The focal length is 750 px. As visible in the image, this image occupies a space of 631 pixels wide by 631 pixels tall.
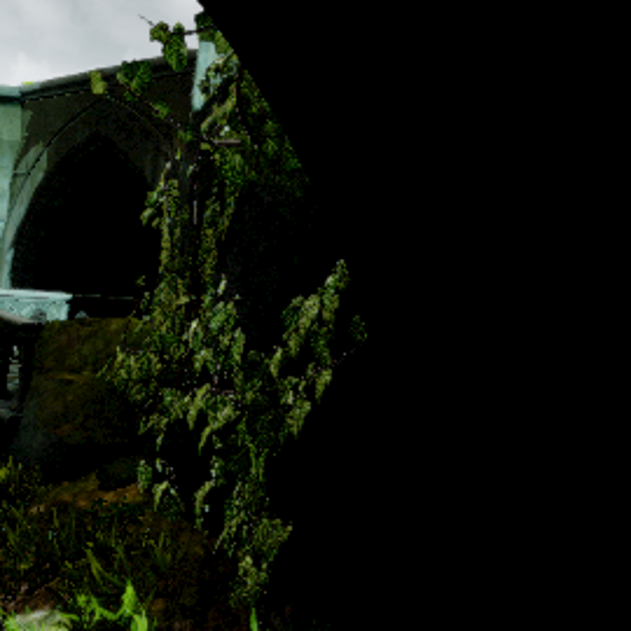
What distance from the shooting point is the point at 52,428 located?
661 centimetres

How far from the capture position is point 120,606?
14.6 feet

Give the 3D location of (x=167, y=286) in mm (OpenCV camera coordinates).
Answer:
(-1439, -265, 6961)

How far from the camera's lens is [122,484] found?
586 centimetres

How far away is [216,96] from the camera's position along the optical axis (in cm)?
648

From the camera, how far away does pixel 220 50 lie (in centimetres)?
407

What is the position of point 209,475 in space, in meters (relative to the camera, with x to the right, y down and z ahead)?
(-0.80, 1.17, 5.31)

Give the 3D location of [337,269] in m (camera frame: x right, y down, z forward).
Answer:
(0.10, -0.27, 4.67)

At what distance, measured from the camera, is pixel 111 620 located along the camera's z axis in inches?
172

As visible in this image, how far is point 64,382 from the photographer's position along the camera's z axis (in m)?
7.24

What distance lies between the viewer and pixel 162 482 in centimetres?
553

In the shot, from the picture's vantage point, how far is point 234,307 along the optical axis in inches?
206
